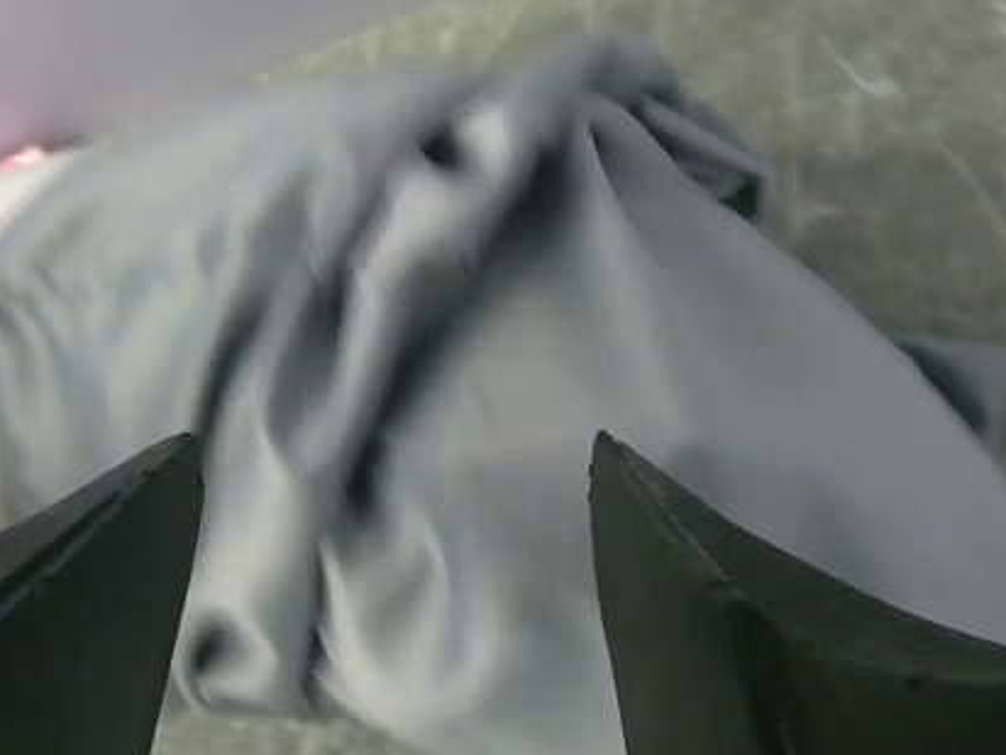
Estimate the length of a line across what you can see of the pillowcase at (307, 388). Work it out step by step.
Physical size: about 16.2 cm
Opposite edges: (223, 106), (413, 743)
Size in pixels = sqrt((413 - 223)^2 + (743 - 106)^2) = 665 px
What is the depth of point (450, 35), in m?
0.587
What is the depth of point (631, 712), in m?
0.120
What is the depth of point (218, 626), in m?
0.222
